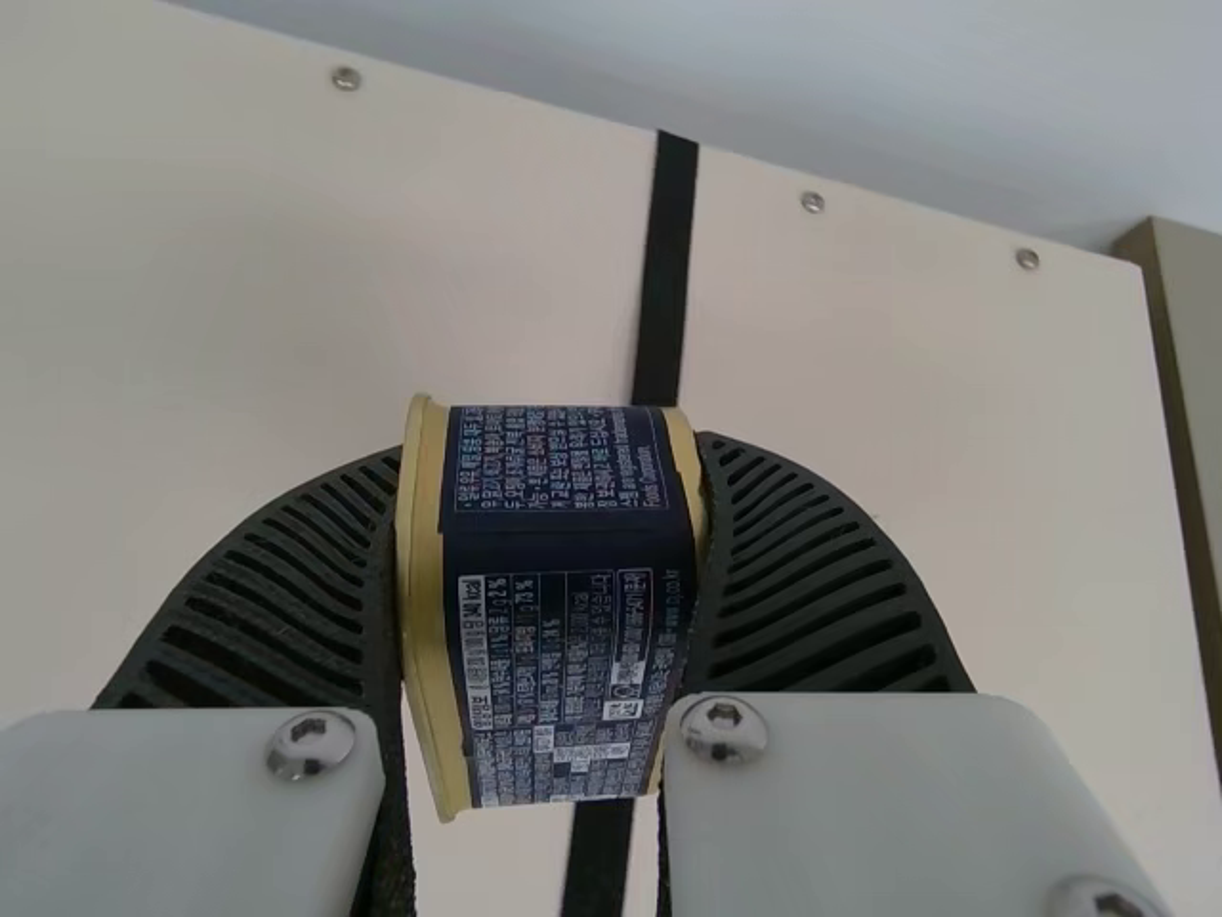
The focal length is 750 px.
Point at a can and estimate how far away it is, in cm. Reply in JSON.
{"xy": [548, 524], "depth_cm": 10.4}
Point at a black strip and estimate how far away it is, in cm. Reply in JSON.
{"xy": [600, 841], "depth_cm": 29.4}
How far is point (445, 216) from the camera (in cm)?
36.9
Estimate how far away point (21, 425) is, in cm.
29.6
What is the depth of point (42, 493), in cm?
29.1
